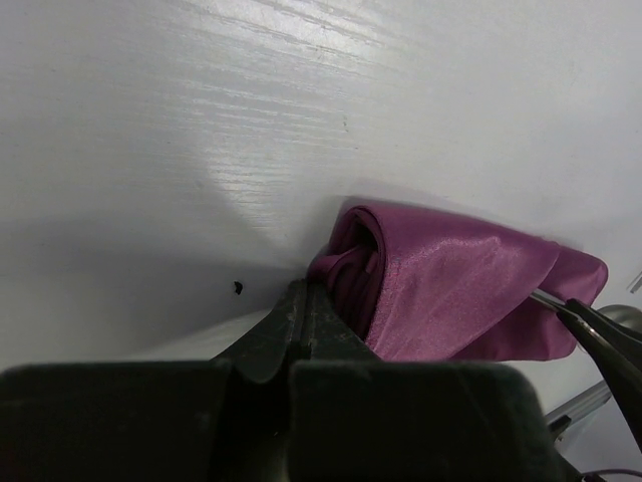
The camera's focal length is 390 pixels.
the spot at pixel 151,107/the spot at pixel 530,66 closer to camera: the spot at pixel 151,107
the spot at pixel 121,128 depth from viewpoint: 9.2 centimeters
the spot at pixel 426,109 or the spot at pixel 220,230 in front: the spot at pixel 220,230
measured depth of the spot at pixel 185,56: 9.2 centimeters
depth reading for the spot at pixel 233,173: 11.3 centimeters
